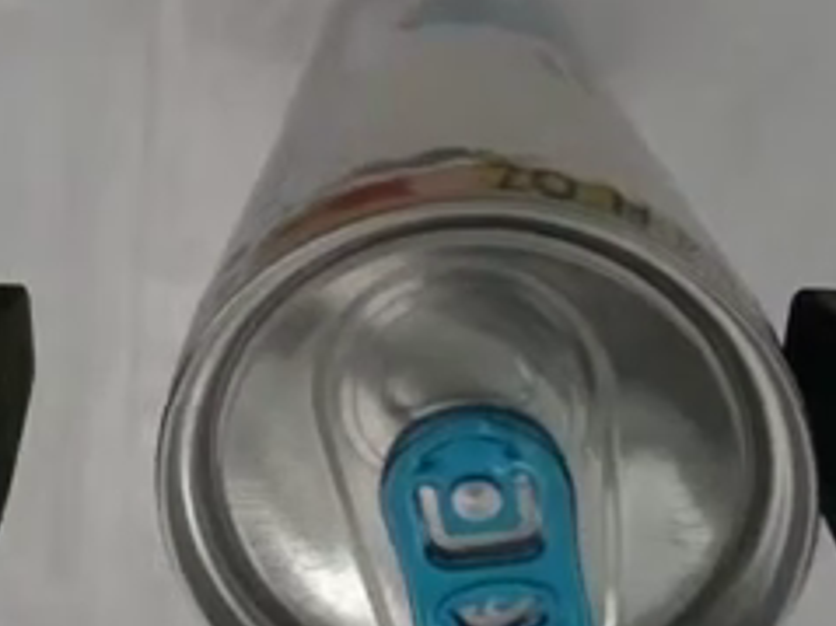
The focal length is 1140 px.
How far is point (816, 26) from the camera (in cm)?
20.8
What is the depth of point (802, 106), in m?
0.212
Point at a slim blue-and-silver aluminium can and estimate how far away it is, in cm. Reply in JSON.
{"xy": [484, 456], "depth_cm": 9.1}
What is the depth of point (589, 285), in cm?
9.1
